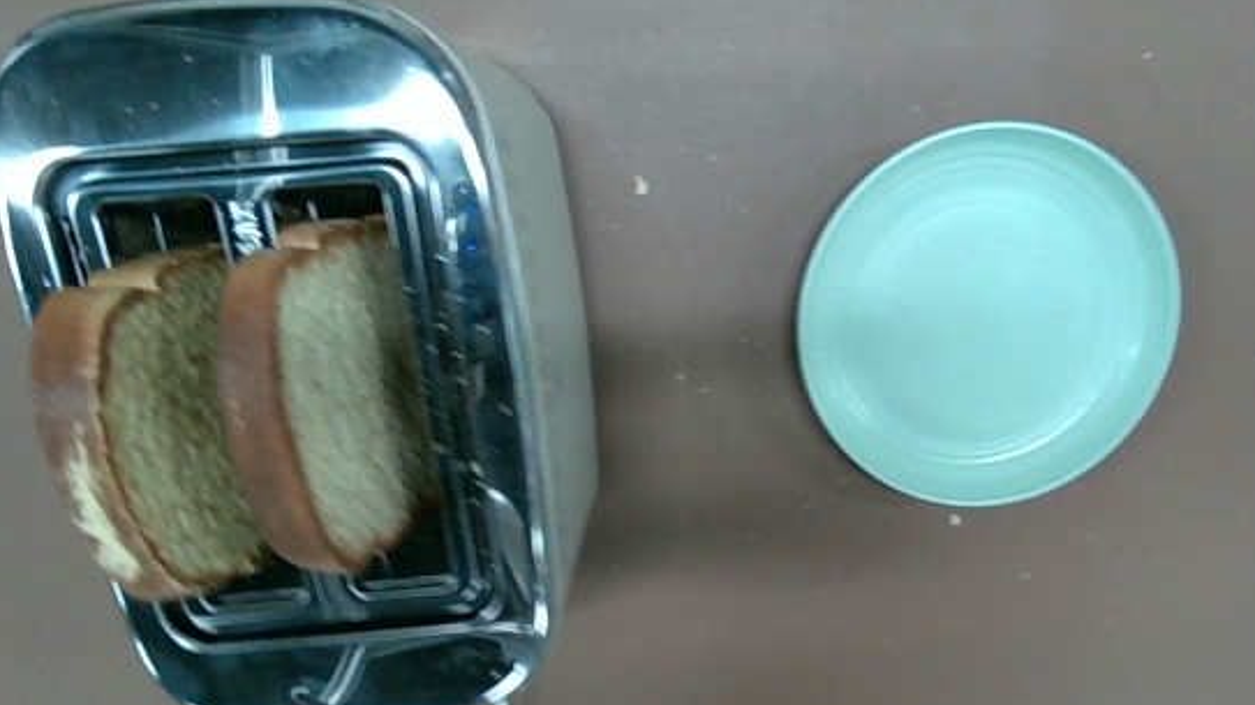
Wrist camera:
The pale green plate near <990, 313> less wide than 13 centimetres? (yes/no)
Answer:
No.
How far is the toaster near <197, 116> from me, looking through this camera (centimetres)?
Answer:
Looks like 26.3 centimetres.
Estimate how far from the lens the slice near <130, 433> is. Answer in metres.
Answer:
0.255 metres.
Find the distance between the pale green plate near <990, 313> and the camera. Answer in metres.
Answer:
Roughly 0.479 metres.
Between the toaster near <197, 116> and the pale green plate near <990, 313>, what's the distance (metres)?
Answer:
It comes to 0.366 metres.
